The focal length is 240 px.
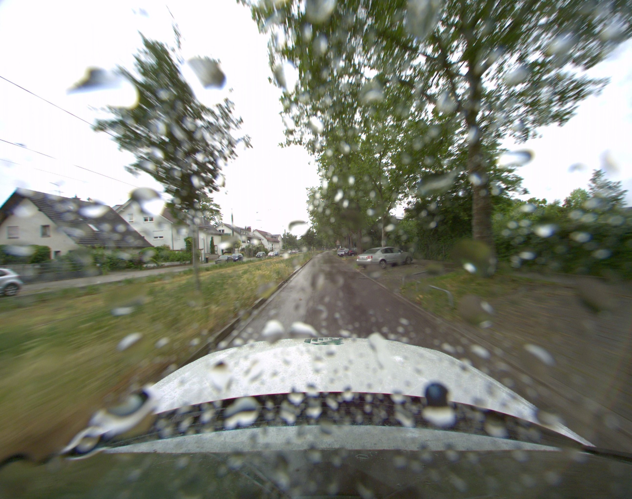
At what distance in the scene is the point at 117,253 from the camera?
26.1 meters

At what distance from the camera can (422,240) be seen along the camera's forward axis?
858 inches

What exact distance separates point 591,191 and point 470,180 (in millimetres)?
20838

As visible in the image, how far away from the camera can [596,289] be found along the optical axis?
5.95m

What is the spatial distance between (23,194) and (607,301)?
4230 cm

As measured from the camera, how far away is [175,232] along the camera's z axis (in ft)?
132

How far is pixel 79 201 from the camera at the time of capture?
89.8 ft

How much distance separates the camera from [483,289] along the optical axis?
6.76 metres

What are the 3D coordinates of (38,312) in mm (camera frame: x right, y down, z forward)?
(-7950, 1806, 6667)

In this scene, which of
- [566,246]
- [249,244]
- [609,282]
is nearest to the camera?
[609,282]

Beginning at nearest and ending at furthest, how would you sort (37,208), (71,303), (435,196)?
(71,303) → (435,196) → (37,208)

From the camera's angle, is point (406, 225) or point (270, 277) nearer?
point (270, 277)

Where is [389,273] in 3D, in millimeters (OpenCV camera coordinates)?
(3907, 1412, 13400)

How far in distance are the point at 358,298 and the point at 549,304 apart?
14.6ft

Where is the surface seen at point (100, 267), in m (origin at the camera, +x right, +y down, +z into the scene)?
(-20.21, 1.80, 21.76)

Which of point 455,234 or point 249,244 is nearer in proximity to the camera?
point 455,234

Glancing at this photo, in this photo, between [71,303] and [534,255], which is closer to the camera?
[71,303]

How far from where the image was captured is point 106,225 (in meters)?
29.9

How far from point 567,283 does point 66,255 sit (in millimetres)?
38607

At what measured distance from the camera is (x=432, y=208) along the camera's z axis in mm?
18312

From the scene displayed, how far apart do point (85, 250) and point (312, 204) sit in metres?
31.7

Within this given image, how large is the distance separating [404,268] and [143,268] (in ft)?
89.8

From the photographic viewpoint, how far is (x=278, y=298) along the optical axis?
294 inches
